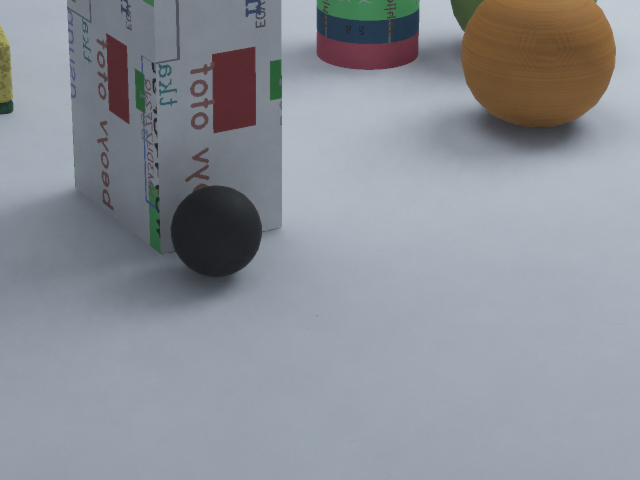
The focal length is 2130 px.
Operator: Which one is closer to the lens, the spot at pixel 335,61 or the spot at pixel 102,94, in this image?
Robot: That would be the spot at pixel 102,94.
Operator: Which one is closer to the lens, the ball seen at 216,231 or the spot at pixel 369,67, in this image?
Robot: That would be the ball seen at 216,231.
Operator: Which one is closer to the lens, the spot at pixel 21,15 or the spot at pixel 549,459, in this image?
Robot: That would be the spot at pixel 549,459.
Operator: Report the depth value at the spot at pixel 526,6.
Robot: Somewhere near 107.0 cm.
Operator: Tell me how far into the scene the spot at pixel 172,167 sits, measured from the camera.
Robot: Looks like 94.0 cm.
